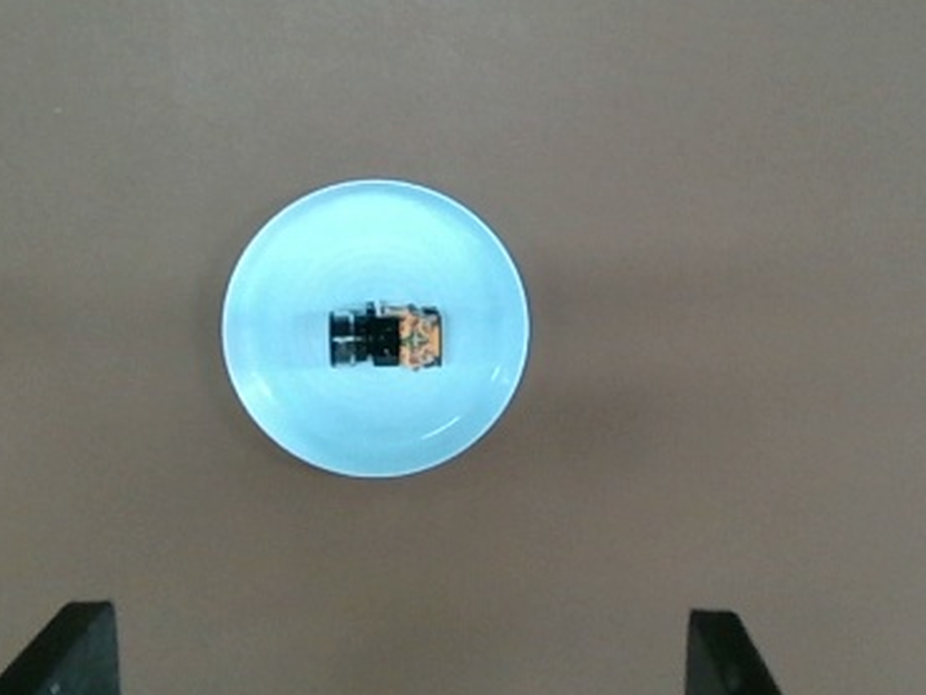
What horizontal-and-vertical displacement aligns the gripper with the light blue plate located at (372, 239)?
0.048 m left / 0.035 m up

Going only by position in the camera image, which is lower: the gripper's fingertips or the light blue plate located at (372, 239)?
The gripper's fingertips

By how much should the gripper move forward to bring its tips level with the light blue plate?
Around 0.437 m

